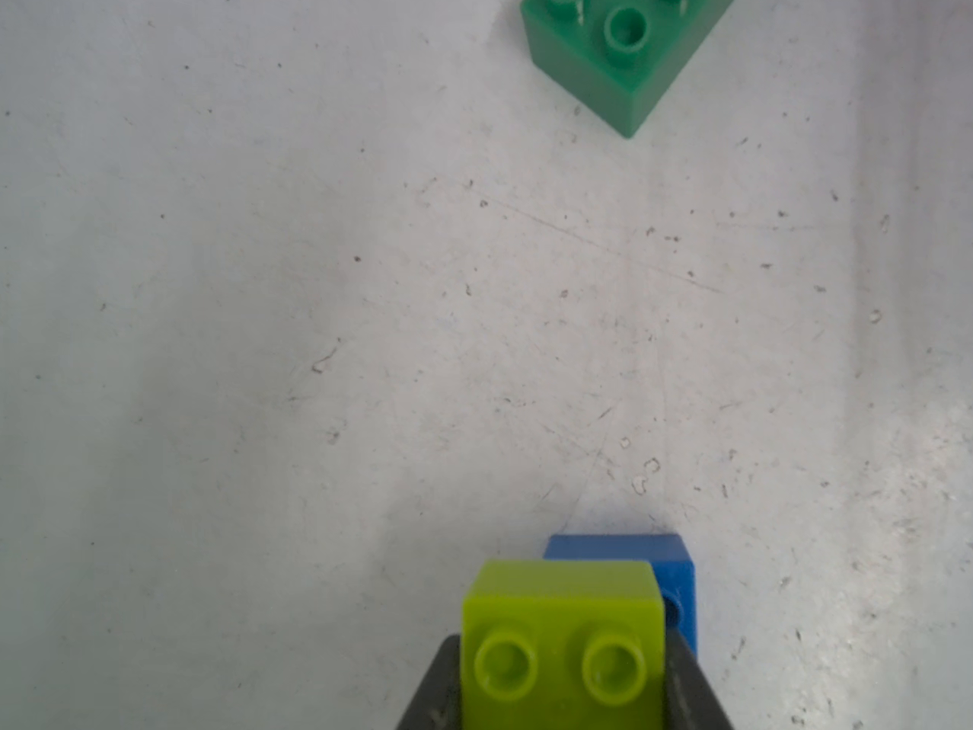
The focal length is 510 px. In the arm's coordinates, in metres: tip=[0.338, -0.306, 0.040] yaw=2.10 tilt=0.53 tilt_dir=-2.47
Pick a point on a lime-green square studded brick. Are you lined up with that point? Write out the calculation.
Lime-green square studded brick: pixel (561, 686)
Going straight down, the gripper lands at: (559, 653)
Error right in the image ≈ 0.003 m
Error up in the image ≈ 0.007 m (measured in the arm's xy plane; from this camera angle, the point appears below the landing spot)
Image right, in the arm's axes = (cos(yaw), sin(yaw)) = (cos(2.10), sin(2.10)) = (-0.505, 0.863)
Image up, in the arm's axes = (-sin(yaw), cos(yaw)) = (-0.863, -0.505)
Move = error right · image right + error up · image up = 0.003 · (-0.505, 0.863) + 0.007 · (-0.863, -0.505) = (-0.008, -0.001) m
Goal = tip + move = (0.338, -0.306) + (-0.008, -0.001) = (0.330, -0.307) m
Distance to move = √((-0.008)² + (-0.001)²) = 0.008 m
Lined up (within 0.02 m)? 0.008 < 0.02, so yes
